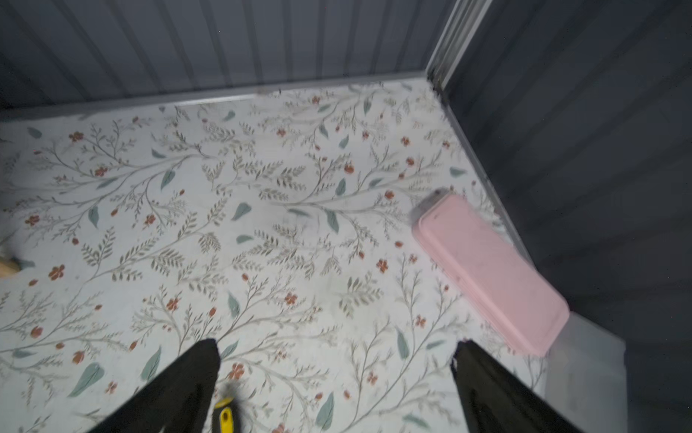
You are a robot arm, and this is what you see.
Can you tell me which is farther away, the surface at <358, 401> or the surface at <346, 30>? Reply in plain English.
The surface at <346, 30> is further.
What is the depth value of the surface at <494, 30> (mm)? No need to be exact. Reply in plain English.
That's 402 mm.
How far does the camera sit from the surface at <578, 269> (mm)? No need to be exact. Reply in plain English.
Around 358 mm.
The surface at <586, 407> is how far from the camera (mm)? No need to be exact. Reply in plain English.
296 mm from the camera.
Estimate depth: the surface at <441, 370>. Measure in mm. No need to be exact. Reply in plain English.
Looks like 312 mm.
